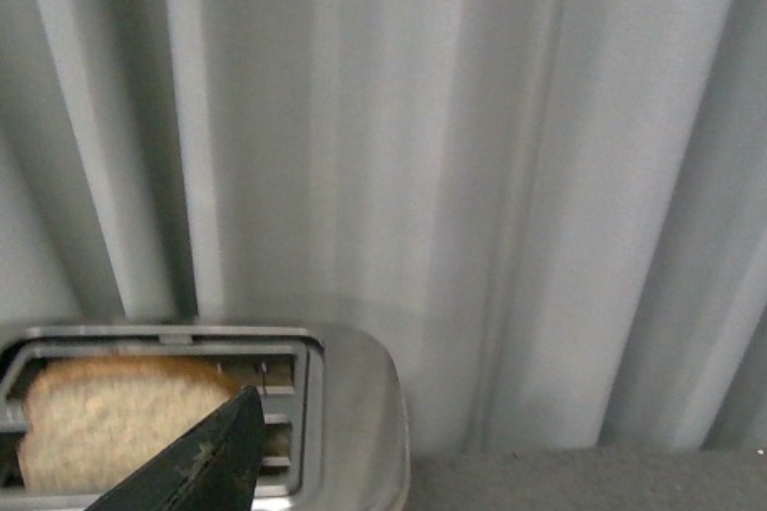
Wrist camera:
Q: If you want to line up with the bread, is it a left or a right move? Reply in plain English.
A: Confirmed: left.
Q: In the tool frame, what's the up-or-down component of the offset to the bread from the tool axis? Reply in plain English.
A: Go 6.4 inches down.
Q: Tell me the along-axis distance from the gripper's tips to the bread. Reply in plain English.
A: Looks like 6.7 inches.
